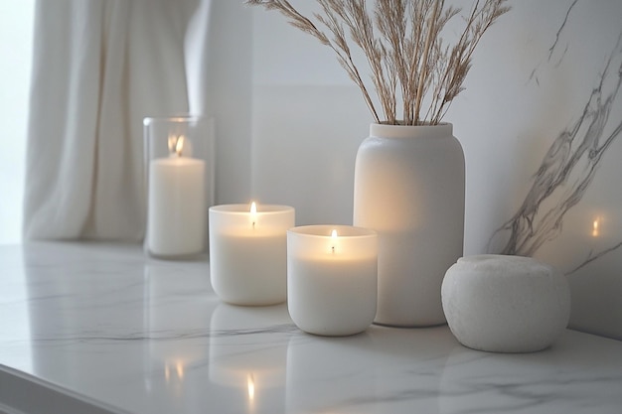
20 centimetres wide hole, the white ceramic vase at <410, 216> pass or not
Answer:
yes
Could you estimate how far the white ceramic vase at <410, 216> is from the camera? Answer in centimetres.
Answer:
Estimated at 136.6 centimetres.
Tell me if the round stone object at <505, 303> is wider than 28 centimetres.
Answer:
no
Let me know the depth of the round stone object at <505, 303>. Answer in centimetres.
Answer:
About 128.2 centimetres from the camera.
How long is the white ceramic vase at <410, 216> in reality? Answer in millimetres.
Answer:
It measures roughly 198 millimetres.
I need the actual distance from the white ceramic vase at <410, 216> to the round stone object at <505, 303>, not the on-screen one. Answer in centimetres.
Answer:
Estimated: 14.2 centimetres.
